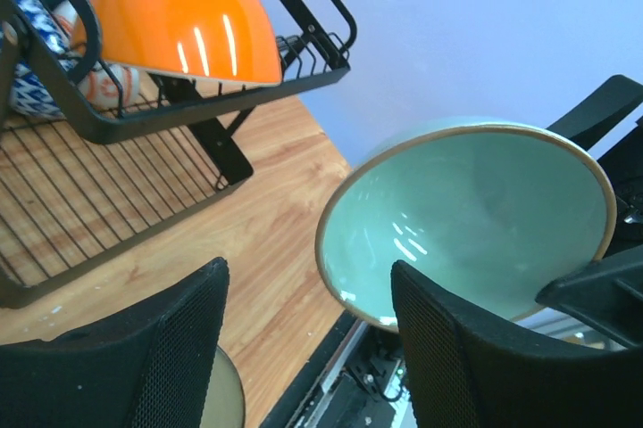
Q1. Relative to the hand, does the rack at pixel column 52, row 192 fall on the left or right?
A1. left

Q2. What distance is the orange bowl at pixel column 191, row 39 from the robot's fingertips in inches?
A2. 4.8 in

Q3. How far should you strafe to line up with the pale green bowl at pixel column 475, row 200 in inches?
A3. 2.9 in right

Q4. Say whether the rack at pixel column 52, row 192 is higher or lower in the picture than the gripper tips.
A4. higher

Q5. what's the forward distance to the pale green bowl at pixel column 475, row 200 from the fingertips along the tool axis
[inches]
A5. 1.5 in

